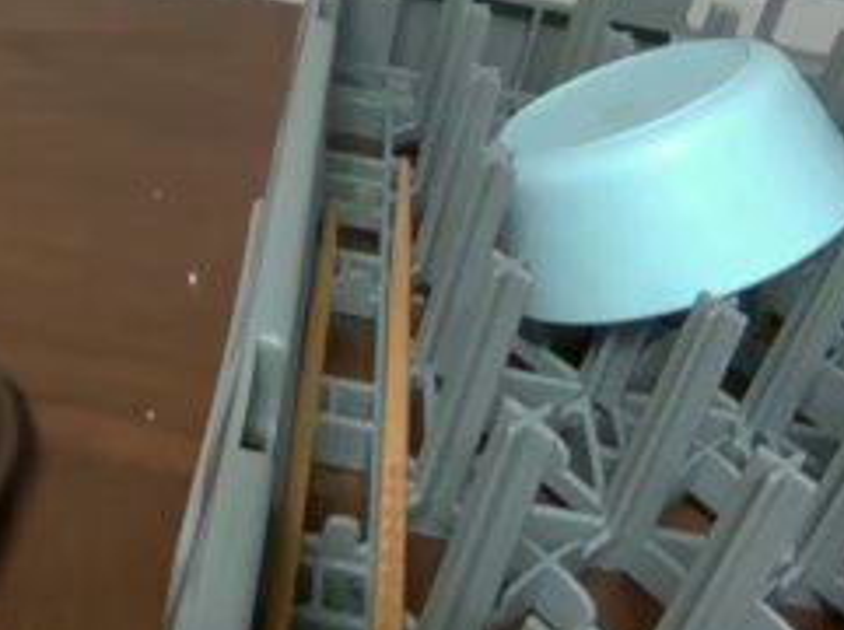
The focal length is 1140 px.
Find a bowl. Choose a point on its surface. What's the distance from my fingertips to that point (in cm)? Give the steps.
Where the fingertips would meet: pixel (284, 573), depth ≈ 9.5 cm
Bowl: pixel (691, 173), depth ≈ 31.2 cm
Ahead = object depth - fingertip depth = 31.2 - 9.5 = 21.7 cm
Right of the fingertips ≈ 11.1 cm
Down from the fingertips ≈ -3.0 cm
Straight-line distance = √(ahead² + right² + down²) = √(21.7² + 11.1² + (-3.0)²) = 24.6 cm
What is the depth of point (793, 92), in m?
0.330
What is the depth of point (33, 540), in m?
0.294
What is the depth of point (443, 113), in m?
0.458
